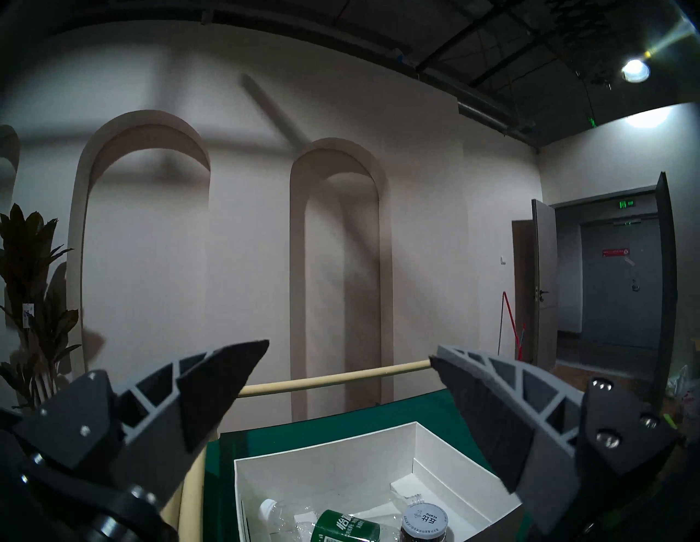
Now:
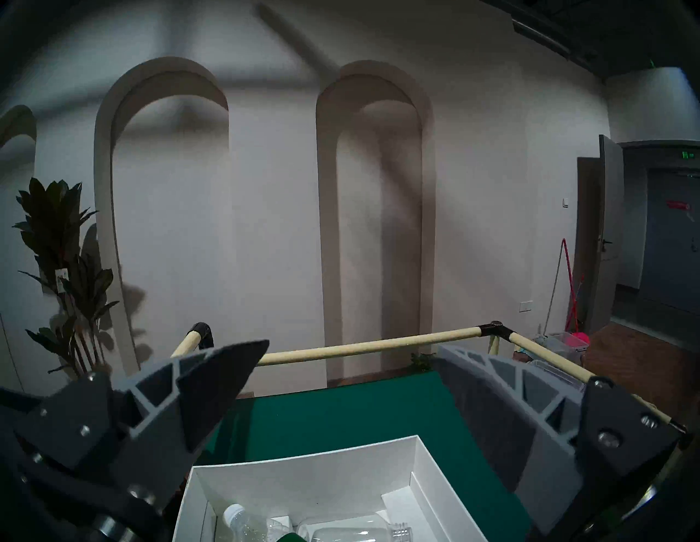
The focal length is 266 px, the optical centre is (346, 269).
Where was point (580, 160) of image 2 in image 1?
[514, 223]
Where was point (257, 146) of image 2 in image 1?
[235, 203]
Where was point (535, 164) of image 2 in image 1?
[475, 227]
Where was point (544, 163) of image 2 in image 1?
[482, 227]
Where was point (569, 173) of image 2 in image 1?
[505, 235]
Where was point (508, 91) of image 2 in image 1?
[451, 166]
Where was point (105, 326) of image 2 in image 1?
[64, 370]
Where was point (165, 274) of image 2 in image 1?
[128, 321]
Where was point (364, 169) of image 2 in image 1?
[329, 229]
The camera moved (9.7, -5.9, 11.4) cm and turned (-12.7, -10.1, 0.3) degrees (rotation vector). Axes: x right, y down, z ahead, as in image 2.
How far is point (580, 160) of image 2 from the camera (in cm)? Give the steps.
Match in image 1: (514, 223)
Lens distortion: too large to triangulate
Estimated depth ≈ 240.6 cm
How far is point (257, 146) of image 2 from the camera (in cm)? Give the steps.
Match in image 1: (235, 203)
Lens distortion: small
With the camera's turn undone = (235, 203) rotated by (12.7, 10.1, -0.3) degrees = (280, 142)
Disparity in x = 280 - 257 = 23 px
Pixels from centre = 280 - 346 = -66 px
Depth = (focal length · move right - pixels from centre · move ahead) / disparity = (266 · 9.7 - (-66) · 11.4) / 23 = (2580.2 - (-752.4)) / 23 = 3332.6 / 23 = 144.9 cm
